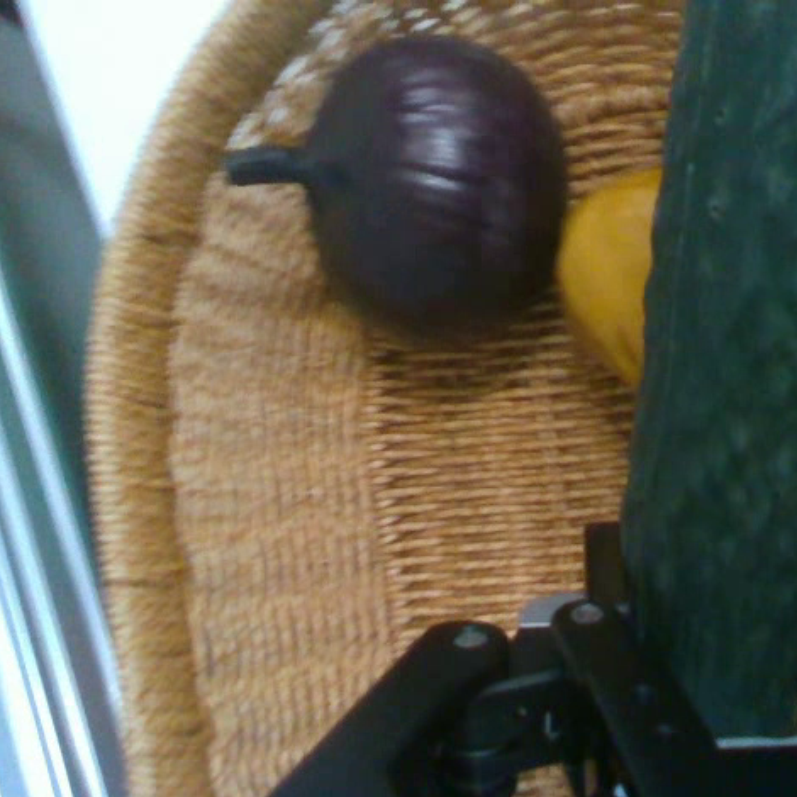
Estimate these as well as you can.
- If a detector's box slid from the onion onto the fruit located at column 602, row 278 by mistake, did it slide right or left?
- Right
- Which way, left or right in the image, would the cucumber be shoved if the fruit located at column 602, row 278 were pushed straight into it?
- Right
- A tool is carried from the onion straight over to the cucumber. Does it head left or right in the picture?
- Right
